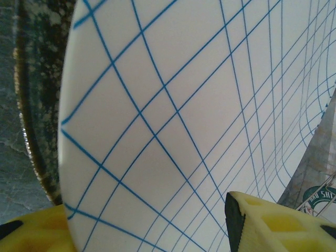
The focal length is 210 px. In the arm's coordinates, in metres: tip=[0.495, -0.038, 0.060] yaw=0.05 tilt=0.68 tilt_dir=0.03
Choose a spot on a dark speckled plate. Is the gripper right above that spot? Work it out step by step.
Dark speckled plate: at (36, 105)
Where the gripper would land: (157, 192)
Gap right in the picture: about -0.036 m
Gap up in the picture: about 0.050 m
Picture right, in the arm's axes = (cos(yaw), sin(yaw)) = (cos(0.05), sin(0.05)) = (0.999, 0.050)
Picture up, in the arm's axes = (-sin(yaw), cos(yaw)) = (-0.050, 0.999)
Move = gap right * picture right + gap up * picture up = -0.036 * (0.999, 0.050) + 0.050 * (-0.050, 0.999) = (-0.038, 0.048) m
Goal = tip + move = (0.495, -0.038) + (-0.038, 0.048) = (0.457, 0.010) m
Distance to move = sqrt((-0.038)^2 + 0.048^2) = 0.061 m
Lined up (within 0.02 m)? 0.061 >= 0.02, so no
